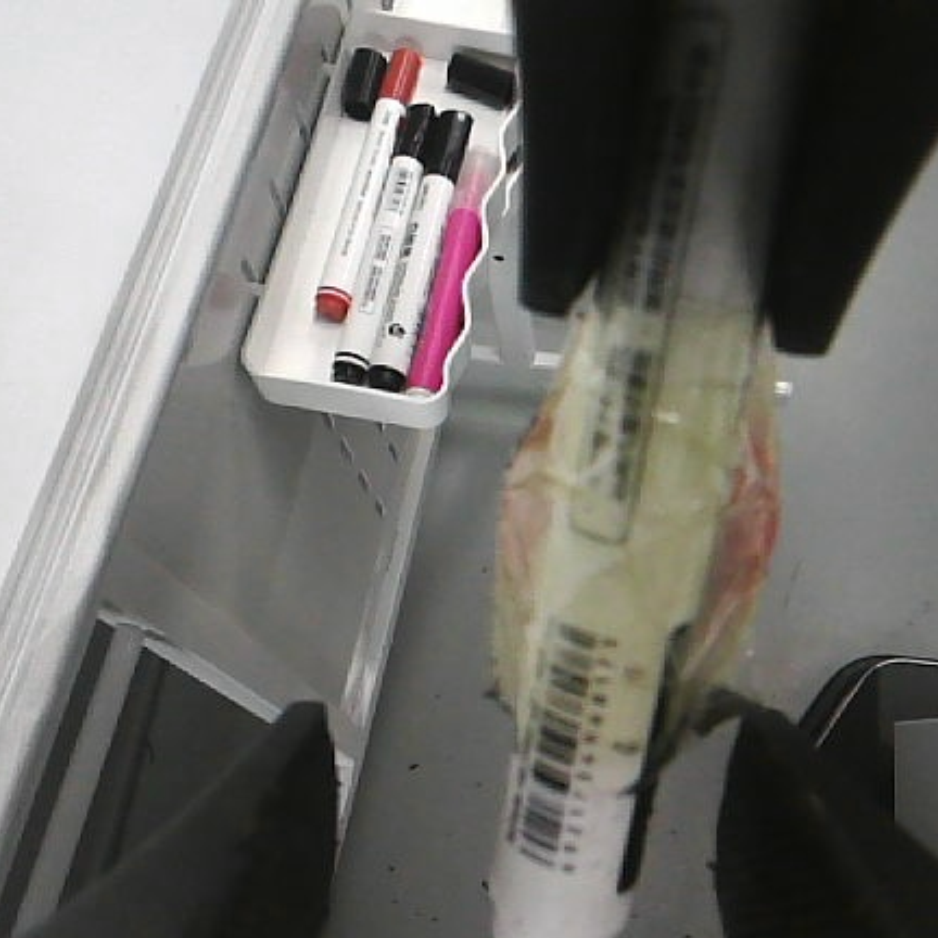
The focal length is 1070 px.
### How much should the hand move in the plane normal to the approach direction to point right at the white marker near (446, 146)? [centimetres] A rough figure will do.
Go 3 centimetres left and 4 centimetres up.

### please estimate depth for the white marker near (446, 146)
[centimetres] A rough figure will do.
It's 48 centimetres away.

